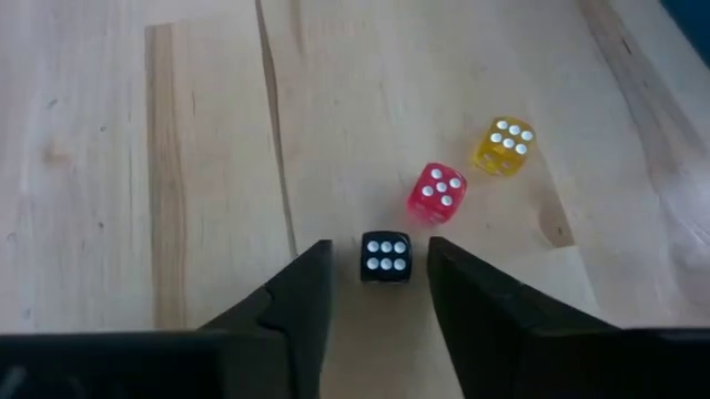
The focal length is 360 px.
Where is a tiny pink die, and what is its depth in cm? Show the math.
Pixel: (438, 193)
Edge pixels: (416, 184), (458, 205)
Size in the image = √((458 - 416)² + (205 - 184)²) = 47 px
Physical size ≈ 1.4 cm
Distance = focal length × physical size / size in the image = 360 × 1.4 / 47 = 10.7 cm
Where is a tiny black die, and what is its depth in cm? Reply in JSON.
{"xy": [385, 255], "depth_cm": 9.9}
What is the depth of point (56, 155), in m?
0.12
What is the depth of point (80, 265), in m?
0.11
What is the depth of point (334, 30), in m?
0.13
